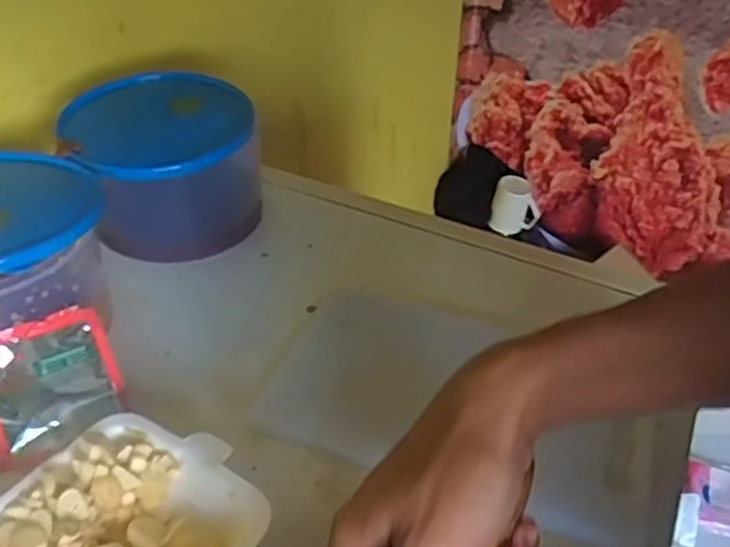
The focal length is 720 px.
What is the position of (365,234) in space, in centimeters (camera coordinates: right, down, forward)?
(0.1, -3.4, 62.9)

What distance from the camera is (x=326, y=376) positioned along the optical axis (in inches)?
19.13

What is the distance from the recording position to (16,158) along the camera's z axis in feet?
1.679

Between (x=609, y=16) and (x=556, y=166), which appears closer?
(x=609, y=16)

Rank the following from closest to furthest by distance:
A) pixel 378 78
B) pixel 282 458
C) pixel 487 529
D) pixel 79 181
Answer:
pixel 487 529 < pixel 282 458 < pixel 79 181 < pixel 378 78

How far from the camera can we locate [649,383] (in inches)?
12.69

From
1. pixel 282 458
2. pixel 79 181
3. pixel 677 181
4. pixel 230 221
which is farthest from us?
pixel 677 181

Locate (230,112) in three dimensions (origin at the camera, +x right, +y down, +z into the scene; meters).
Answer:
(-0.105, -0.126, 0.566)

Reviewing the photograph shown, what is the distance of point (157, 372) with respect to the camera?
49.2cm

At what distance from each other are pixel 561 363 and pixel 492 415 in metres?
0.038

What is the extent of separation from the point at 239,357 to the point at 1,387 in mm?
152

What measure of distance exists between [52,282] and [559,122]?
1313 mm

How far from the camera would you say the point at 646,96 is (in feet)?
4.731

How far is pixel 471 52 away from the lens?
5.022ft

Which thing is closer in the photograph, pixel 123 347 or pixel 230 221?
pixel 123 347

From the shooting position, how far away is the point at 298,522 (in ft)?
1.358

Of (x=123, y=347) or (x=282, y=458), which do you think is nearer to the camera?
(x=282, y=458)

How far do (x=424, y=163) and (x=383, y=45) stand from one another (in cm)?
32.4

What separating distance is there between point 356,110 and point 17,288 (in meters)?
0.964

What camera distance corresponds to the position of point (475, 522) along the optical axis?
273mm

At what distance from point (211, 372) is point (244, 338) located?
1.55 inches

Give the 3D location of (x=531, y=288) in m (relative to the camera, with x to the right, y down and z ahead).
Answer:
(0.134, 0.012, 0.583)

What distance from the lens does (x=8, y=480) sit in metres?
0.417
